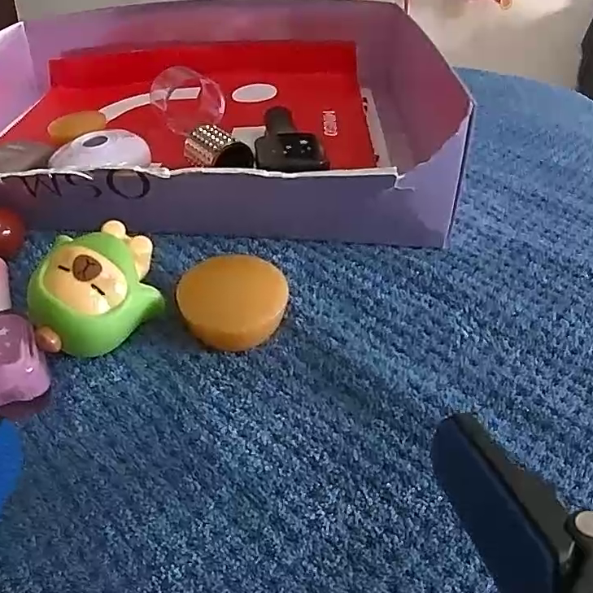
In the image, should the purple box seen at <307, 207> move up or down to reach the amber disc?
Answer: down
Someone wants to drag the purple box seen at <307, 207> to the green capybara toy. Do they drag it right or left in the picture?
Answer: left
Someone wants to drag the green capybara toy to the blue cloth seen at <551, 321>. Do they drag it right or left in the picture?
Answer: right
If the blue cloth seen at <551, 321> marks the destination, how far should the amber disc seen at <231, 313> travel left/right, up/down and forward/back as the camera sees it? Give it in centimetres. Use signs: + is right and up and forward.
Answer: [12.6, -0.6, 0.4]
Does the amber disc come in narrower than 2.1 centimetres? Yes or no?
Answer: No.
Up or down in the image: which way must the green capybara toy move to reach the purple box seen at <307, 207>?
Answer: up
